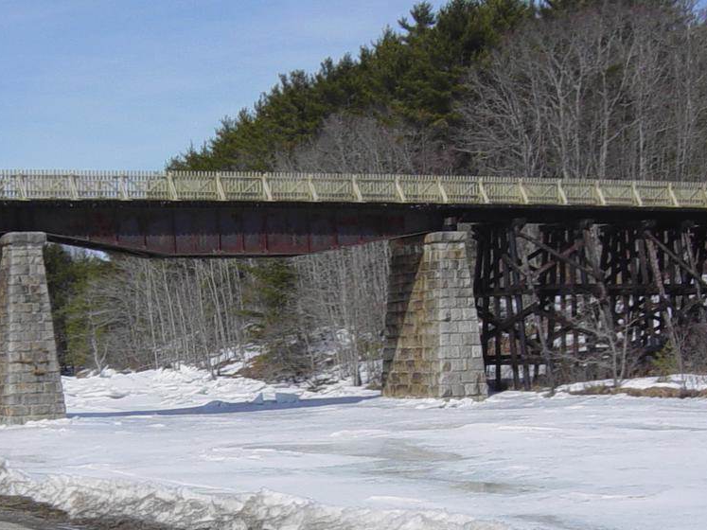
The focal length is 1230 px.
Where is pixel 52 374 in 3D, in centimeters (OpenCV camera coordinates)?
(-817, 298, 3285)

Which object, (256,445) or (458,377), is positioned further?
(458,377)

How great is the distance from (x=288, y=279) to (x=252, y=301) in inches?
161

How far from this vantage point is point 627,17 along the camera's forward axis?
56595 millimetres

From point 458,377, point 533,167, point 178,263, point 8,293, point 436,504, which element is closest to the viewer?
point 436,504

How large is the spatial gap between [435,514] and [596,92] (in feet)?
145

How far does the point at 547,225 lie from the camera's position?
43.8 metres

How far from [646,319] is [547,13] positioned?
18.9m

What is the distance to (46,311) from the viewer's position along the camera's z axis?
32805 millimetres

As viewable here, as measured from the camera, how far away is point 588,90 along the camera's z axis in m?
57.1

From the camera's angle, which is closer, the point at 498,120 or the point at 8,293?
the point at 8,293

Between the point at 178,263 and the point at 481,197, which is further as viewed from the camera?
the point at 178,263

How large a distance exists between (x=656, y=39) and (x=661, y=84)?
207cm

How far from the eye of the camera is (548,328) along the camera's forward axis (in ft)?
154

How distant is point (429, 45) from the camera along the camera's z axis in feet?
192

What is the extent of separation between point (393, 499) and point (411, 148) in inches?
1756

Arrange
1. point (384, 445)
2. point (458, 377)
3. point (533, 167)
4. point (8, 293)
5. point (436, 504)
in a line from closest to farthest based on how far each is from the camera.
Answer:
point (436, 504)
point (384, 445)
point (8, 293)
point (458, 377)
point (533, 167)

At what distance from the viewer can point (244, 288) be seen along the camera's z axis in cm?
7151

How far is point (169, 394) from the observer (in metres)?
54.3

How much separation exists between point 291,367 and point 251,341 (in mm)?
7303

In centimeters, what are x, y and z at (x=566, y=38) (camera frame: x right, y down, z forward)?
(918, -986, 5505)

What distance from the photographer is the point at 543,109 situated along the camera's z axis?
56373mm

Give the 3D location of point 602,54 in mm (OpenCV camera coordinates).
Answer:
(10708, -9143, 55106)
